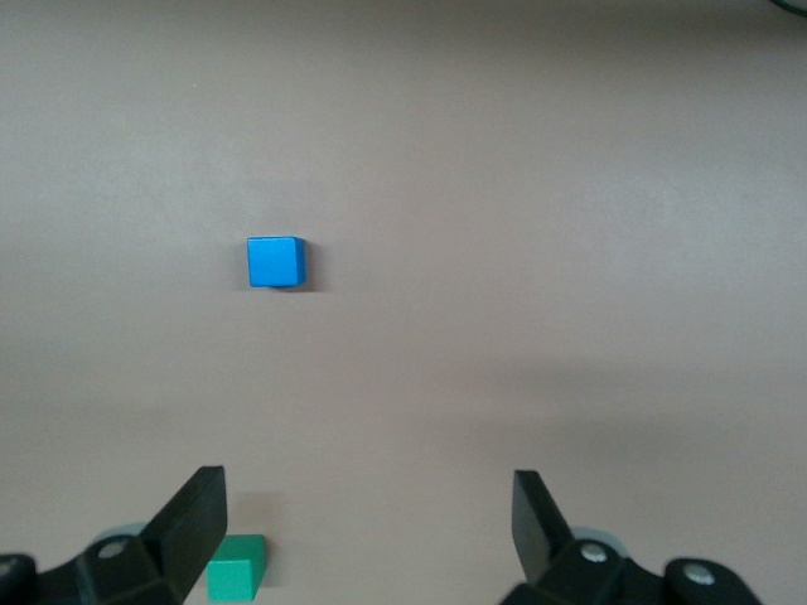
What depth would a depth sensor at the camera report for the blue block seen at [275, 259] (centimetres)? About 48.8 cm.
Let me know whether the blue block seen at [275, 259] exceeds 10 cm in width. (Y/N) N.
